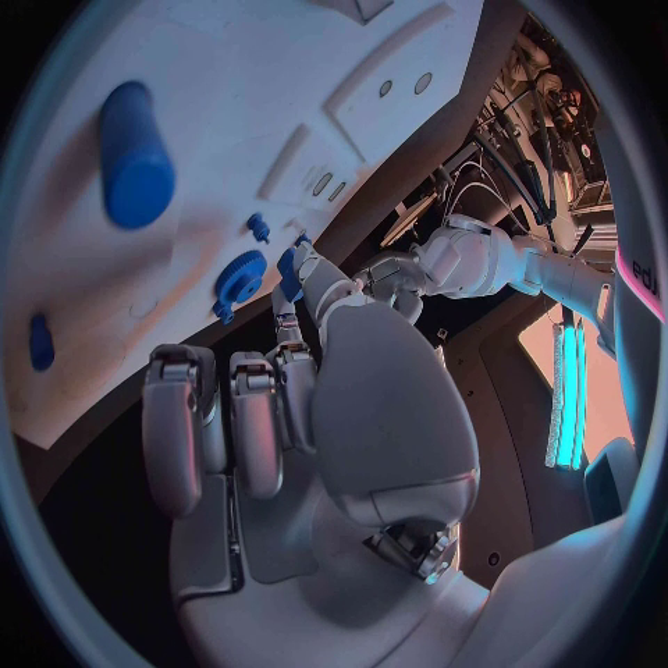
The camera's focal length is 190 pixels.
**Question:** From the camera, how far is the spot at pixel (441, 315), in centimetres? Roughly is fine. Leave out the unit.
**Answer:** 261

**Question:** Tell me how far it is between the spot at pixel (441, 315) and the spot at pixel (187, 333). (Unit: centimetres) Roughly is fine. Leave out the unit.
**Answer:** 310

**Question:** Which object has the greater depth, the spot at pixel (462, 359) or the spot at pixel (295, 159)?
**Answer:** spot at pixel (462, 359)

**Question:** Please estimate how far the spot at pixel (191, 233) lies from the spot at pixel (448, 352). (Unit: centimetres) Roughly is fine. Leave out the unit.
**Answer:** 310

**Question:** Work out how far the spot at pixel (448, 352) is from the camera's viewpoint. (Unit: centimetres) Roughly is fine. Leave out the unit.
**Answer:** 252

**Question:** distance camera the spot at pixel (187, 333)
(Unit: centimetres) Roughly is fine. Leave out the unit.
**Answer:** 19

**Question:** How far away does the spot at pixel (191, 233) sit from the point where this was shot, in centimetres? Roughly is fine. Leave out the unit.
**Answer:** 10

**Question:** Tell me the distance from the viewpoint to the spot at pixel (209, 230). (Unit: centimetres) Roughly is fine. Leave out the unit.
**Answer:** 11

